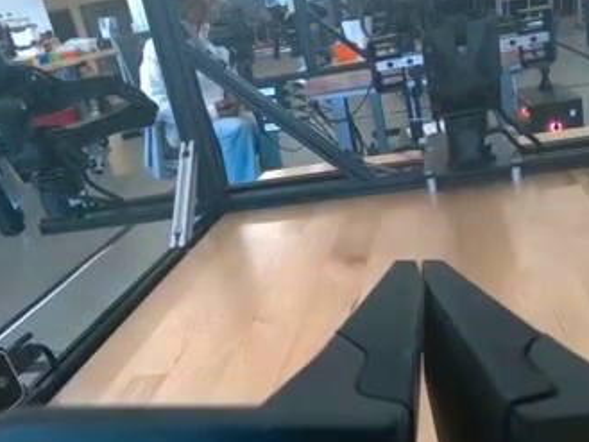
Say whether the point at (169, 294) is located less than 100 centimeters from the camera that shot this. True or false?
True.

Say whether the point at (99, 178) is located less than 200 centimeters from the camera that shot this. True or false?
True.

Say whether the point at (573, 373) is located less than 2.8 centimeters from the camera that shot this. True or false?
False.

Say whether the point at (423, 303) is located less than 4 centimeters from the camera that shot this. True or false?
False.

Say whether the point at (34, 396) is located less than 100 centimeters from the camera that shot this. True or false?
True.

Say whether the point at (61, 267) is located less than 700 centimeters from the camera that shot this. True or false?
True.

